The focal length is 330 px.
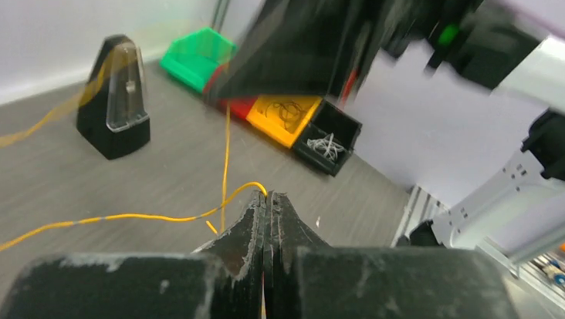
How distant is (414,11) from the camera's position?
0.235m

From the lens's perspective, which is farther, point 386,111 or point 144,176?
point 386,111

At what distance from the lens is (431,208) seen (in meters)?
0.865

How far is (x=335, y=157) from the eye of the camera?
79.3 cm

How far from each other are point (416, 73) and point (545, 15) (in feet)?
0.813

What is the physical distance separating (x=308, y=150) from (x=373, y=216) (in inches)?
8.20

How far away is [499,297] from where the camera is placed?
3.2 centimetres

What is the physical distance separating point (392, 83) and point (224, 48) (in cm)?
44.0

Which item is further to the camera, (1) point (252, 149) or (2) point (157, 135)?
(1) point (252, 149)

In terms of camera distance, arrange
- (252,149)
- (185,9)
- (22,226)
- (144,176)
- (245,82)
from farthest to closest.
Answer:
(185,9)
(252,149)
(144,176)
(22,226)
(245,82)

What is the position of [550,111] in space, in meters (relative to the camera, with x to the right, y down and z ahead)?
(0.345, -0.062, 0.431)

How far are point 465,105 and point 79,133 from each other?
803mm

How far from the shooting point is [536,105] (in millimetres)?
695

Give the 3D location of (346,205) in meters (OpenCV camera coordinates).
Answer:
(0.141, 0.102, 0.746)

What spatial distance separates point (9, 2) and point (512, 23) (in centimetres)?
66.8

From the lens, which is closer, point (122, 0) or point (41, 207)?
point (41, 207)

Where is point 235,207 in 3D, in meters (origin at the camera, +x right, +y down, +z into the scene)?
(-0.088, 0.089, 0.619)

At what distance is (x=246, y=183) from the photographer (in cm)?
67.0

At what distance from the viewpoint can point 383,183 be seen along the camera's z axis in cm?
85.8

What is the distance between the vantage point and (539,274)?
854 mm

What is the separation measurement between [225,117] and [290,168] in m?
0.194

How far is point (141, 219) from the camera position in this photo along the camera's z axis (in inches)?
20.85

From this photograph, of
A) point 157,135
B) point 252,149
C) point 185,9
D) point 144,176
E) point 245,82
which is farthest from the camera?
point 185,9
